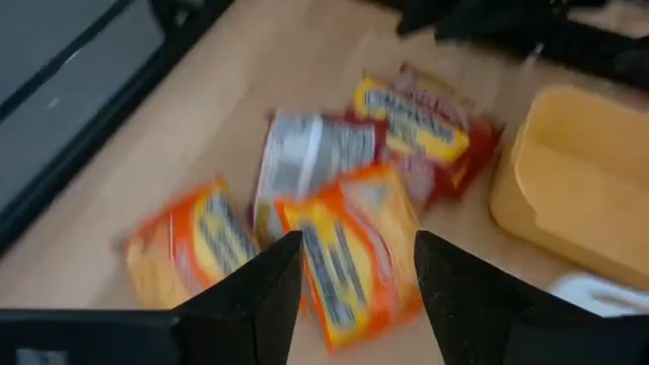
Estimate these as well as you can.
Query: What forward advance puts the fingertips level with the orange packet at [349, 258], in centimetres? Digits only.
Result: 13.8
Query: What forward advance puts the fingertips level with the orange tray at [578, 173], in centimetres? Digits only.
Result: 24.4
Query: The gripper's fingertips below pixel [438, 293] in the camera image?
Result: no
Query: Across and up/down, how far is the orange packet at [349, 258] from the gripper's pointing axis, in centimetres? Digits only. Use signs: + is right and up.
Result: +0.7, -9.3
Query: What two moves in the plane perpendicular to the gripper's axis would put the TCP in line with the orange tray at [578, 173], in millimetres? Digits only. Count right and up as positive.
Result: +264, -54
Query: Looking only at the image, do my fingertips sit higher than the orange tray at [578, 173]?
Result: no
